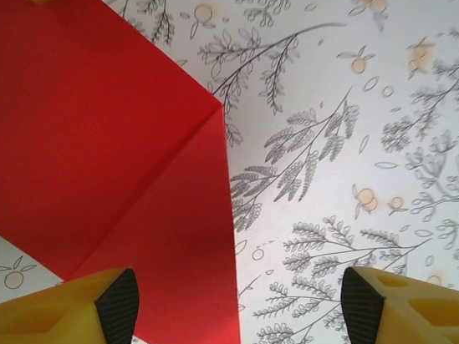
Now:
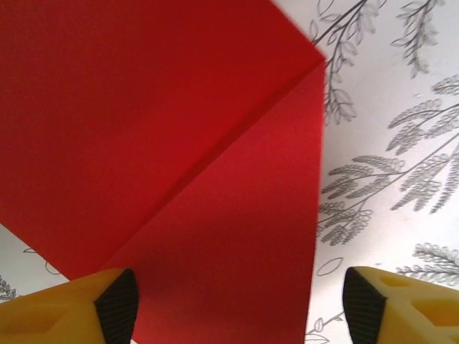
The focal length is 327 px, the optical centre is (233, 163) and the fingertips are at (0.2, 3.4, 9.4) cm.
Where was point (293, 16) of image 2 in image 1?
[196, 78]
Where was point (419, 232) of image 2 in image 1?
[293, 215]
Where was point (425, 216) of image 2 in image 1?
[295, 203]
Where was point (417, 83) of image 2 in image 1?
[277, 118]
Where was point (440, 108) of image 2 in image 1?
[293, 133]
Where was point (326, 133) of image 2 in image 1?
[228, 155]
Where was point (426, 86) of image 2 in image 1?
[283, 119]
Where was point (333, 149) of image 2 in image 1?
[231, 163]
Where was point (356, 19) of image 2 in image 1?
[236, 80]
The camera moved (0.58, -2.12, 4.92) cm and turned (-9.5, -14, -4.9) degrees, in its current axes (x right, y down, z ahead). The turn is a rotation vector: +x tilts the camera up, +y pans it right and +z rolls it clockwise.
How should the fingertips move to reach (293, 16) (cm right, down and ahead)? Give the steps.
Same point in image 1: (196, 78)
Lens distortion: small
Corrected for the turn = (196, 78) rotated by (9.5, 14, 4.9) degrees = (287, 17)
Shift in x = 287 - 293 = -6 px, too small to triangulate
Depth: about 10.7 cm
Right of the camera = (x - centre x) * depth / focal length = (293 - 233) * 10.7 / 327 = 2.0 cm
Down from the camera = (y - centre y) * depth / focal length = (16 - 163) * 10.7 / 327 = -4.8 cm
From the fingertips = (right, down, depth) - fingertips = (2.0, -4.8, 10.7) - (0.2, 3.4, 9.4) = (1.8, -8.2, 1.3) cm
Between the fingers? no
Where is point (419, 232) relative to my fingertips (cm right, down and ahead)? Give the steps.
Same point in image 1: (293, 215)
Lens distortion: small
Corrected for the turn = (293, 215) rotated by (9.5, 14, 4.9) degrees = (377, 171)
Shift in y = 171 - 232 = -61 px
Pixels from centre = 171 - 163 = 8 px
Depth = (focal length * move down - pixels from centre * move ahead) / shift = (327 * (-2.12) - 8 * 4.92) / (-61) = (-693.24 - 39.36) / (-61) = -732.6 / (-61) = 12.0 cm
Right of the camera = (x - centre x) * depth / focal length = (419 - 233) * 12.0 / 327 = 6.8 cm
Down from the camera = (y - centre y) * depth / focal length = (232 - 163) * 12.0 / 327 = 2.5 cm
From the fingertips = (right, down, depth) - fingertips = (6.8, 2.5, 12.0) - (0.2, 3.4, 9.4) = (6.6, -0.9, 2.6) cm
Between the fingers? no
